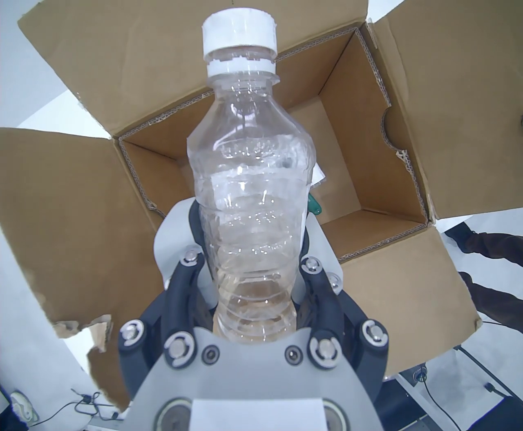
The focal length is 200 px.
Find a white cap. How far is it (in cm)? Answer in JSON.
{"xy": [237, 26], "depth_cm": 7.4}
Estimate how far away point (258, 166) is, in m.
0.080
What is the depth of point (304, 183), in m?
0.093
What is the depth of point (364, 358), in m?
0.061
